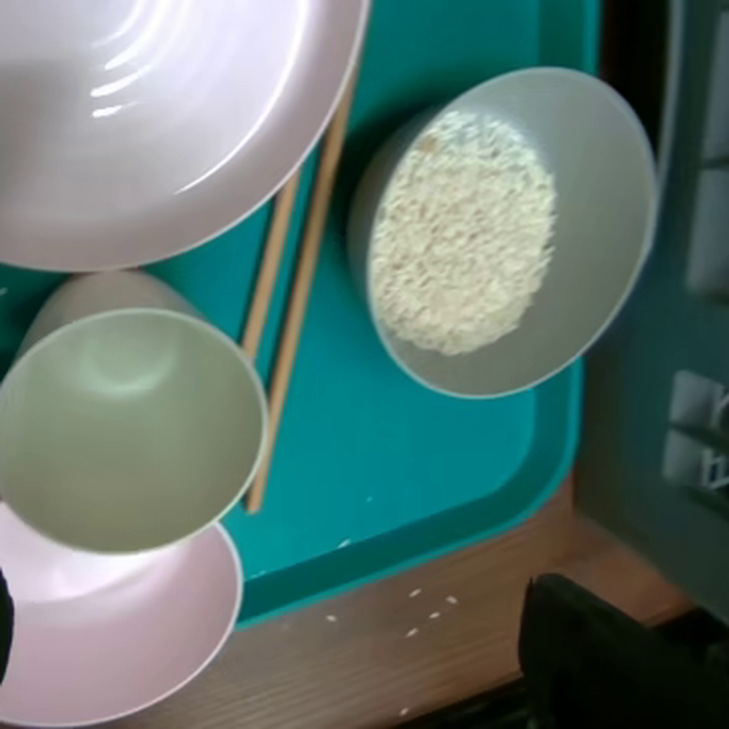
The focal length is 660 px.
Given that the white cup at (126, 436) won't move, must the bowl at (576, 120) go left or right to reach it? left
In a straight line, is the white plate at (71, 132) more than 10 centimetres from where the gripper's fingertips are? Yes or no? Yes
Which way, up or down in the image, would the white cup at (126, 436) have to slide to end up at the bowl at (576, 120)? up
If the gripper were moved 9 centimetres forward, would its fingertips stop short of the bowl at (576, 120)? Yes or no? Yes
